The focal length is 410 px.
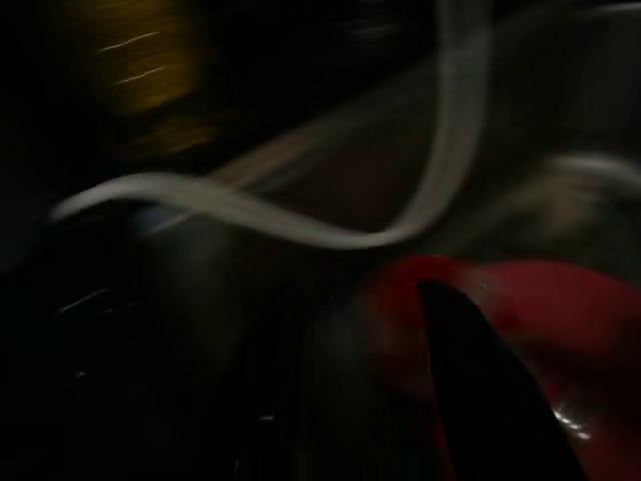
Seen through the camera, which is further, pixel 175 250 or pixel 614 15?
pixel 614 15

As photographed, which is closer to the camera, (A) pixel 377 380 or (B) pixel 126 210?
(B) pixel 126 210

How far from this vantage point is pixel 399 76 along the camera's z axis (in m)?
0.316

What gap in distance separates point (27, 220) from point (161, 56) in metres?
0.127

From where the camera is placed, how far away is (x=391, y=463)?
0.990 feet

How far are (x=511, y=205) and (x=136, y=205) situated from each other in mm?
380

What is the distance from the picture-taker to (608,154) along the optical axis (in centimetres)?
45.8

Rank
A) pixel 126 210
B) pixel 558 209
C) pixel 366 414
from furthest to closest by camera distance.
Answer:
pixel 558 209 > pixel 366 414 > pixel 126 210

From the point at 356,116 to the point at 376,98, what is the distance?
23 millimetres

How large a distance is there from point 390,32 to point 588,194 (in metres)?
0.299

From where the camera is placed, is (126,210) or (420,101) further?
(420,101)

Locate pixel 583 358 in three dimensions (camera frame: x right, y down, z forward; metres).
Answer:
(0.199, 0.088, 0.313)

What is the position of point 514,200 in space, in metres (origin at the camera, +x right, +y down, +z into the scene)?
(0.210, -0.047, 0.453)

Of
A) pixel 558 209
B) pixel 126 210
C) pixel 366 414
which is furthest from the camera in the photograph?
pixel 558 209

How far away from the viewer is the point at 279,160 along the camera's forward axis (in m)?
0.277

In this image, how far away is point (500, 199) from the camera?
446 mm

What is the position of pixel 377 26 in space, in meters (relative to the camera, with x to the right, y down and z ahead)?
(0.043, -0.179, 0.336)

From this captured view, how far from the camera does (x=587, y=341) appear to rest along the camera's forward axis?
0.321m

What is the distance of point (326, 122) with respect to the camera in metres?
0.289

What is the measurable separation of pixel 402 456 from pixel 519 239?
0.826ft

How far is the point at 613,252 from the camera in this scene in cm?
41.0

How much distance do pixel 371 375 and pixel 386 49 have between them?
0.860 feet

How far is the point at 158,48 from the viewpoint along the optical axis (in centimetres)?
25.5
